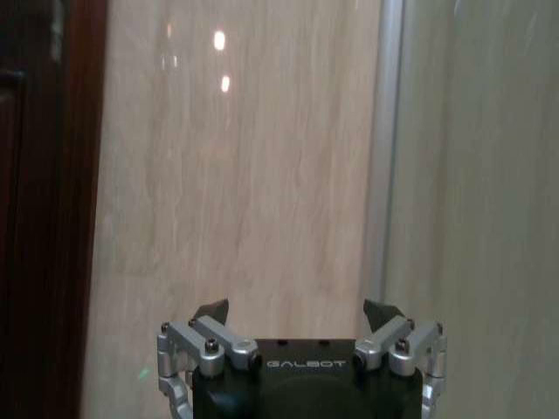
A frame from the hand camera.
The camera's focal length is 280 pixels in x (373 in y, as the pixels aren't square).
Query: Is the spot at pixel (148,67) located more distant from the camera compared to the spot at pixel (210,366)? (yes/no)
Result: yes
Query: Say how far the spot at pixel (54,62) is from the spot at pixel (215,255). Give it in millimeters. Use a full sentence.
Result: The Euclidean distance from the spot at pixel (54,62) to the spot at pixel (215,255) measures 451 mm.
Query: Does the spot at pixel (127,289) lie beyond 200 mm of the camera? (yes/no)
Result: yes
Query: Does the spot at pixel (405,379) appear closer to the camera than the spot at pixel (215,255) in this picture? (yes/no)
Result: yes
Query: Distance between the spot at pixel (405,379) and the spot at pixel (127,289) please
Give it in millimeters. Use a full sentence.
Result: The distance separating the spot at pixel (405,379) and the spot at pixel (127,289) is roughly 514 mm.
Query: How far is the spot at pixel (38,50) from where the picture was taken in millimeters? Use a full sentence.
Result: The spot at pixel (38,50) appears at a camera distance of 572 mm.
